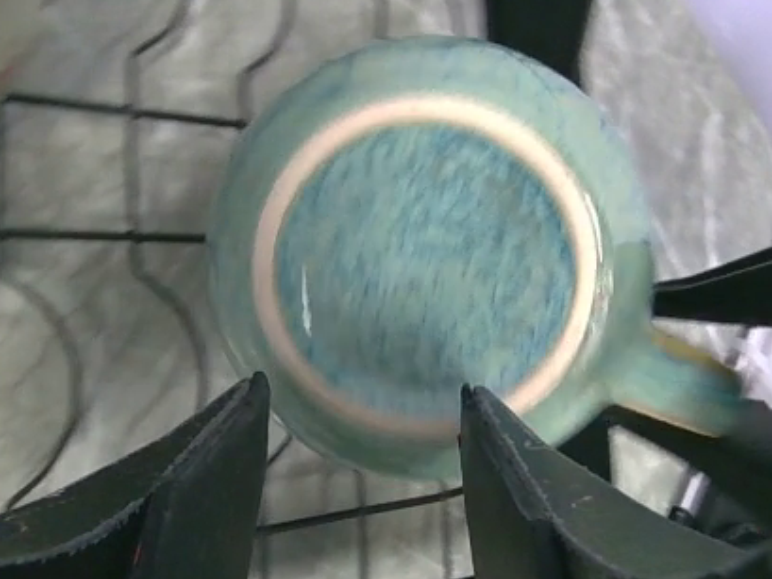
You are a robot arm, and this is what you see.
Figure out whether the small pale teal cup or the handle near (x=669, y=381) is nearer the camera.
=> the small pale teal cup
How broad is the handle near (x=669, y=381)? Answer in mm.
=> approx. 20 millimetres
